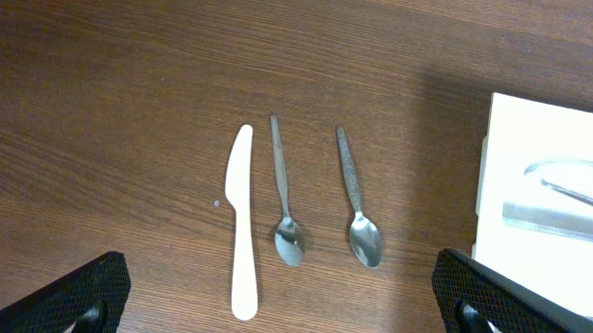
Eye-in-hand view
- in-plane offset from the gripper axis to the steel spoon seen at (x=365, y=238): Right: 3.0 inches, then down: 5.1 inches.
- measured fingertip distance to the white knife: 8.4 inches.
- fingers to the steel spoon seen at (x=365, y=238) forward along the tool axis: 6.4 inches.
